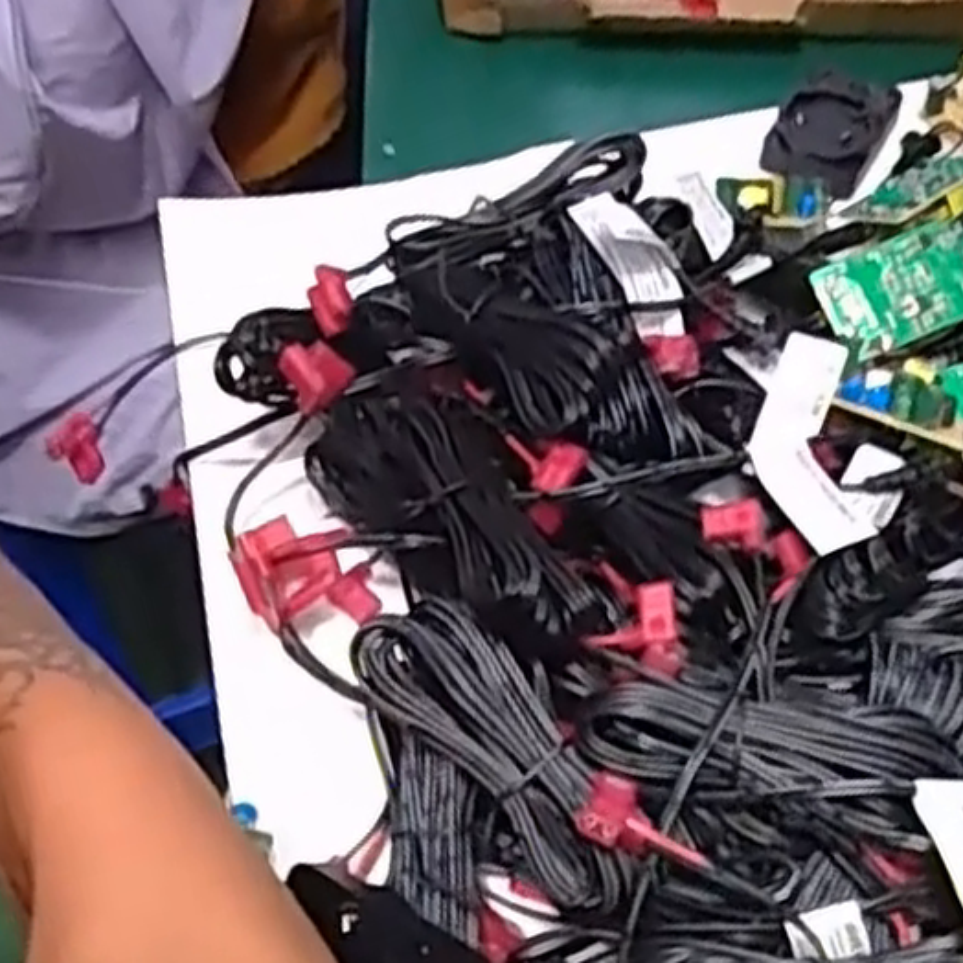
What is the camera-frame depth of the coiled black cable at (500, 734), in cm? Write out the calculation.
Opposite edges: (372, 621), (619, 898)
Physical span parallel to the image plane ≈ 9.6 cm
Span in pixels = √((619 - 372)² + (898 - 621)²) = 371 px
Focal length ≈ 1320 px
Depth = focal length · physical span / span in pixels = 1320 · 9.6 / 371 = 34.2 cm
